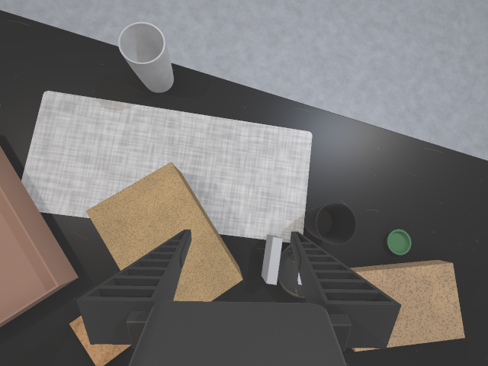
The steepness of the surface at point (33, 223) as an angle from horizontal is 90°.
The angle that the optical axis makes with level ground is 81°.
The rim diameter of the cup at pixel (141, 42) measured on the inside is 7 cm.
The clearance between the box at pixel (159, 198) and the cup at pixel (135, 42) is 16 cm.
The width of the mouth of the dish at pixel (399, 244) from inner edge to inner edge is 4 cm.
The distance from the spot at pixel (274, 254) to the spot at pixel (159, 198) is 21 cm.
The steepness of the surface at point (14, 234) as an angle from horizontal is 0°.
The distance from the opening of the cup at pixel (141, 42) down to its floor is 10 cm.
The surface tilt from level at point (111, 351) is 0°.
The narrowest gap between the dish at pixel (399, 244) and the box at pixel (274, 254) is 22 cm.
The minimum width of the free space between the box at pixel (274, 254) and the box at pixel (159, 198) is 4 cm.
